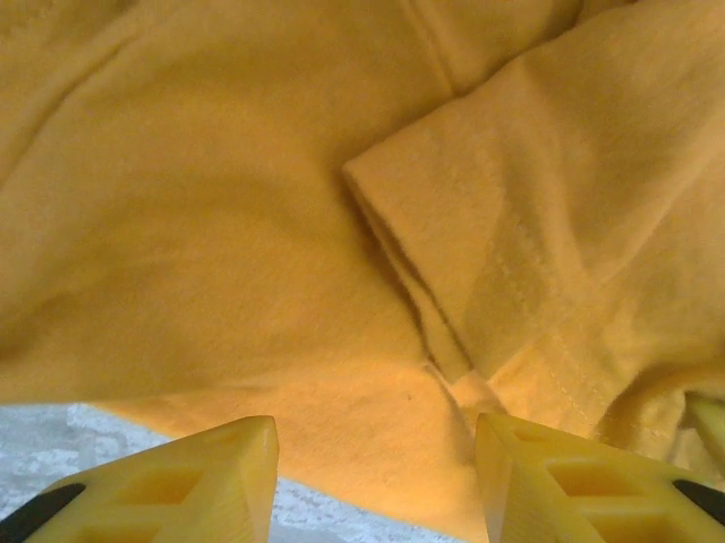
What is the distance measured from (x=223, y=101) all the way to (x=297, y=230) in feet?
0.086

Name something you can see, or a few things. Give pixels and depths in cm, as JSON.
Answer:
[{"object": "stitched sleeve hem", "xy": [499, 283], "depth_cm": 8.9}]

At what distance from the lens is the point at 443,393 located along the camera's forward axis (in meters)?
0.116

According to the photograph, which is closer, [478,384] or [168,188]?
[168,188]

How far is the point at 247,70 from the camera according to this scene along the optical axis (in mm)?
76

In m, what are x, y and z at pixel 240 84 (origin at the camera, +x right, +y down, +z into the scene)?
(-0.022, -0.032, 0.076)

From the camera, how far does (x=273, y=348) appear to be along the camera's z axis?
3.47 inches

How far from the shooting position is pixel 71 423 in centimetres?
10.4

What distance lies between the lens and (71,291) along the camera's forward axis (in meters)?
0.082

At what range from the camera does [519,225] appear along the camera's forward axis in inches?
3.39

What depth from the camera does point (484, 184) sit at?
0.085 metres

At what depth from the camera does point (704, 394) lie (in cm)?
11.7

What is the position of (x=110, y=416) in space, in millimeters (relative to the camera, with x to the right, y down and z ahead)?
(-62, 35, 106)

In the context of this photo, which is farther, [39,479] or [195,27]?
[39,479]

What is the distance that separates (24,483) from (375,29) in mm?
132

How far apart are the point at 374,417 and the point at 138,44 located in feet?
0.309

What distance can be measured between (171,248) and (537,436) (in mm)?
73
